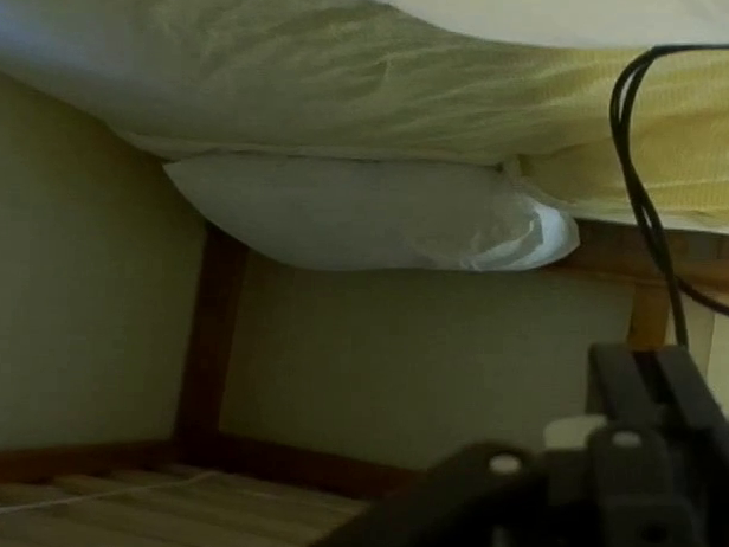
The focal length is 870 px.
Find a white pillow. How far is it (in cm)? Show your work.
Position in the image: (334, 214)
Edge pixels: (197, 207), (574, 225)
Apparent size = √((574 − 197)² + (225 − 207)²) = 377 px
Physical size ≈ 64.3 cm
Depth = focal length × physical size / apparent size = 870 × 64.3 / 377 = 148.4 cm
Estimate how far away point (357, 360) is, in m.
1.748
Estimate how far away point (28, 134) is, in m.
1.326
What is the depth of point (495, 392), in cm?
169.0
